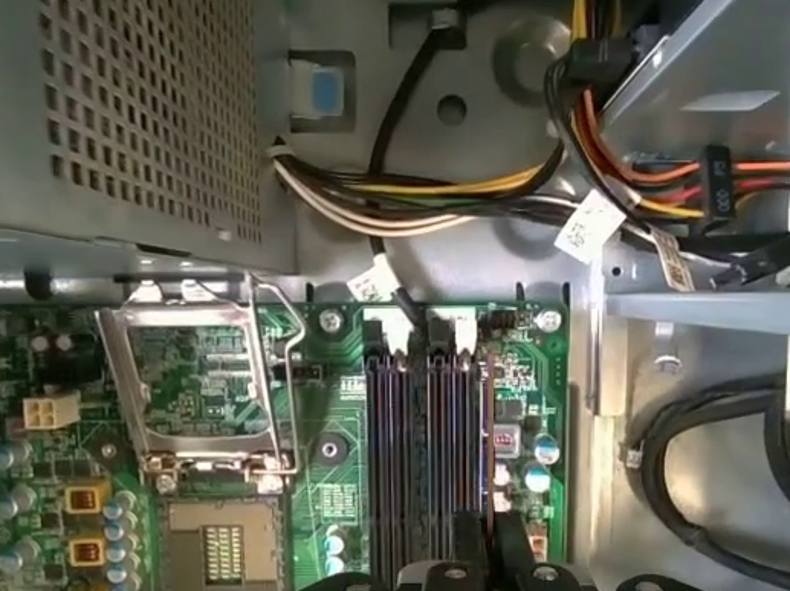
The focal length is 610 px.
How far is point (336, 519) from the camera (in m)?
0.21
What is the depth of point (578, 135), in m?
0.16
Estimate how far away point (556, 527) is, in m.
0.21
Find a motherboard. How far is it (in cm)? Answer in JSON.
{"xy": [171, 466], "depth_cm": 20.1}
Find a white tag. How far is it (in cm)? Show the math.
Pixel: (595, 220)
Edge pixels: (569, 254), (610, 203)
Apparent size = √((610 - 569)² + (254 - 203)²) = 65 px
True size ≈ 1.9 cm
Depth = focal length × true size / apparent size = 610 × 1.9 / 65 = 17.8 cm
